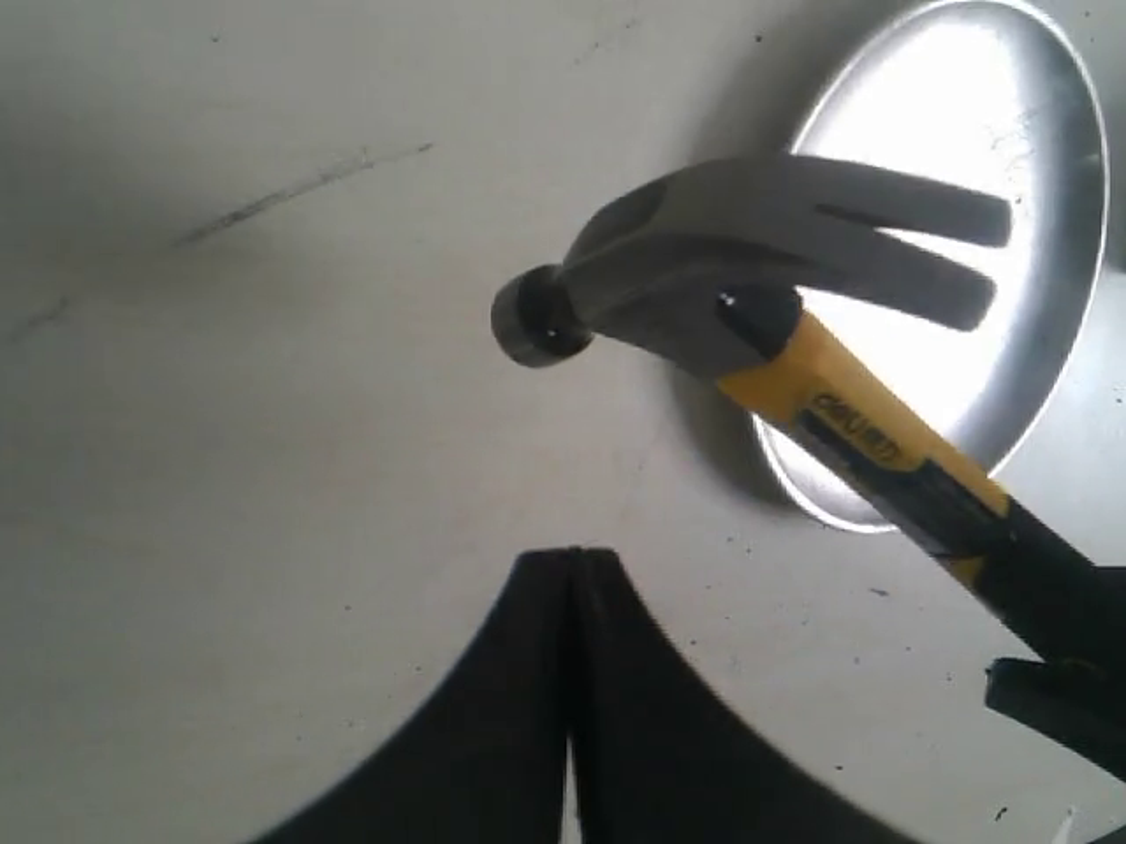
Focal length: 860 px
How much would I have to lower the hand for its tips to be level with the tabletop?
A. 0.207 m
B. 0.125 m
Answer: B
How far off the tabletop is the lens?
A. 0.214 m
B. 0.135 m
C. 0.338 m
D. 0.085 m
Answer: A
